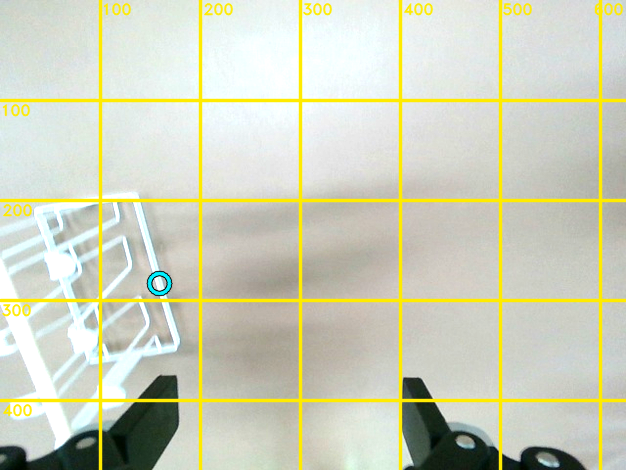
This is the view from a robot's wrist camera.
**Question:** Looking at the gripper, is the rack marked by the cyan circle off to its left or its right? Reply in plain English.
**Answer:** The rack marked by the cyan circle is positioned to the gripper's left.

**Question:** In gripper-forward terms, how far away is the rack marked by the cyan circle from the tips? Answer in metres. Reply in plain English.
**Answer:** Looking down the gripper's axis, the fingertips are behind the rack marked by the cyan circle by 0.358 m.

